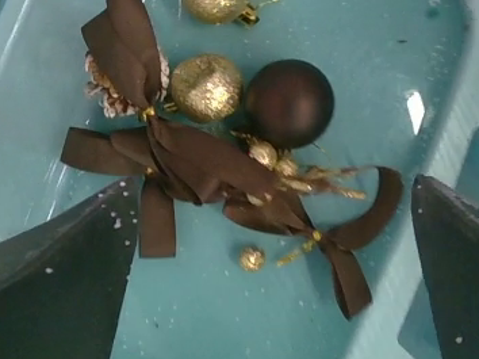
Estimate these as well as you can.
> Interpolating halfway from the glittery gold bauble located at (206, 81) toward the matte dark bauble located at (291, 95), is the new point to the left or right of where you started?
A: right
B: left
A
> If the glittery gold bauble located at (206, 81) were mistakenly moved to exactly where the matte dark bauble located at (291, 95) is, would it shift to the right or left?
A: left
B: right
B
